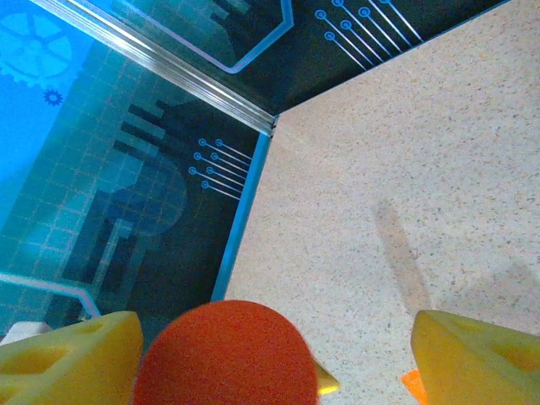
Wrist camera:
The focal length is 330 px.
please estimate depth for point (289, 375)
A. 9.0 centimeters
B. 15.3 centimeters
A. 9.0 centimeters
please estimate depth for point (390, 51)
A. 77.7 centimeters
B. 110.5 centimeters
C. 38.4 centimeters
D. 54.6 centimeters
D. 54.6 centimeters
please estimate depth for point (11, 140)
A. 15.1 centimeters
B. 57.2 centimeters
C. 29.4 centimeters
B. 57.2 centimeters
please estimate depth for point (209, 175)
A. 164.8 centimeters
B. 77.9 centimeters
B. 77.9 centimeters
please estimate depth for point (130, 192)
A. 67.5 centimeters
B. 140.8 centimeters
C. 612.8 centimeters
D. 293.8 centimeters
A. 67.5 centimeters
